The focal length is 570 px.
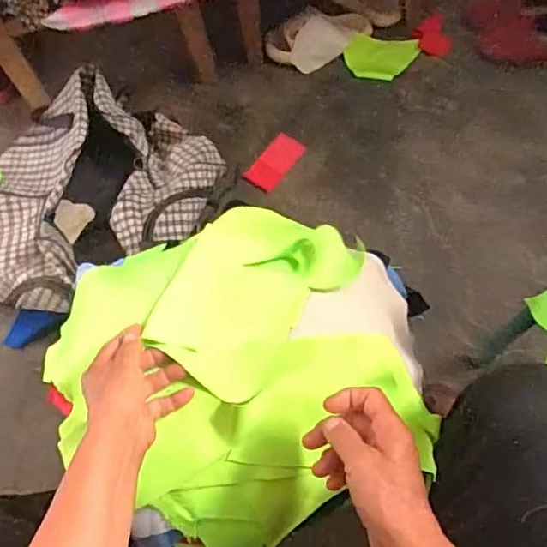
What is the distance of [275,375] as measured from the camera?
0.547 metres

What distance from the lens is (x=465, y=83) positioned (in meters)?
1.160

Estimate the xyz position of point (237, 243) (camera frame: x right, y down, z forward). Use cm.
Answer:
(-3.8, -3.1, 59.4)

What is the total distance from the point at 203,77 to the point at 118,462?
922 mm

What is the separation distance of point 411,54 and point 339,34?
6.30 inches

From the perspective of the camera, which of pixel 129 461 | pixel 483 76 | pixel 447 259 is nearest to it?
pixel 129 461

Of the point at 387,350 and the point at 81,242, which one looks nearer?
the point at 387,350

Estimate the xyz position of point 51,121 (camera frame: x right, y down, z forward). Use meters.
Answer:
(-0.442, -0.303, 1.127)

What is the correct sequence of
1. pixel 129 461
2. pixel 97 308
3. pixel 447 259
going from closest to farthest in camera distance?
pixel 129 461 < pixel 97 308 < pixel 447 259

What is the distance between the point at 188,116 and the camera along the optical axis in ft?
3.837

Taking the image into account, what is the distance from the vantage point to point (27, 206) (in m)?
1.048

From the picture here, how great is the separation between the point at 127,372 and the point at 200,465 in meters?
0.124

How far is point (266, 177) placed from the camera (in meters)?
1.099

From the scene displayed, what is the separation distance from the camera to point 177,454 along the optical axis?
1.752ft

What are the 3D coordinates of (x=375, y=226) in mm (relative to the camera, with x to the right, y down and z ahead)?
(179, -82, 989)

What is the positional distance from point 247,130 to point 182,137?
13.8 centimetres

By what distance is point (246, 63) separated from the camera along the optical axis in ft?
3.886

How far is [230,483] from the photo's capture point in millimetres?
521

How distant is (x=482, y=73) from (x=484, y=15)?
114mm

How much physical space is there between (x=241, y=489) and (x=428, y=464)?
17.1 centimetres

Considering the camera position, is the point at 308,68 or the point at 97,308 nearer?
the point at 97,308

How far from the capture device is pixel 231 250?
23.21 inches

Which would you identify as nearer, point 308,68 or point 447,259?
point 447,259
